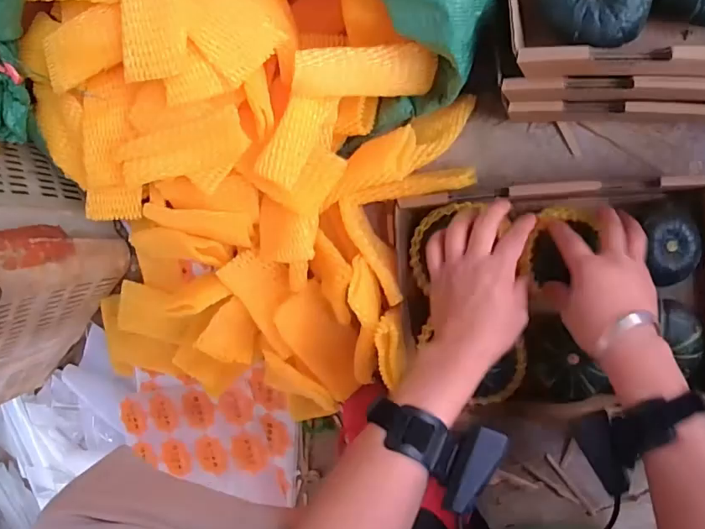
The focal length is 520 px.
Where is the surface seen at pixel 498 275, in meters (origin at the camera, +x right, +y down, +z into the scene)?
(0.111, 0.008, 0.382)

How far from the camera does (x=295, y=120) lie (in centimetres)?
43.8

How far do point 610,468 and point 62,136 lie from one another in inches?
23.89

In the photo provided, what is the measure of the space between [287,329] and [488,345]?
232mm

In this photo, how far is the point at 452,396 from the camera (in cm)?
36.4

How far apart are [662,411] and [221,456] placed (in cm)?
57.7

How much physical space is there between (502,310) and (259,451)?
0.423 meters

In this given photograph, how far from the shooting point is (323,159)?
1.530 ft

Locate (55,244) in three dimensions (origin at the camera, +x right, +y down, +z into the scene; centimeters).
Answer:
(-38.1, -2.8, 57.3)

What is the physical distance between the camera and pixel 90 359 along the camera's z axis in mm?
760

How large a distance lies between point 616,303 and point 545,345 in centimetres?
13.1

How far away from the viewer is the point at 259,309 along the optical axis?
0.554 m

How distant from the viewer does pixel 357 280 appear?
46.4 centimetres

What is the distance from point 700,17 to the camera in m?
0.281

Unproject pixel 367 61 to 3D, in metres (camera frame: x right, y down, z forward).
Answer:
(0.007, -0.166, 0.404)

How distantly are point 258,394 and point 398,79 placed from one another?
42.3cm

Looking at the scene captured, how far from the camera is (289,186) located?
0.445 metres

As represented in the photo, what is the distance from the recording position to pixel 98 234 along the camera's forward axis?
2.094ft
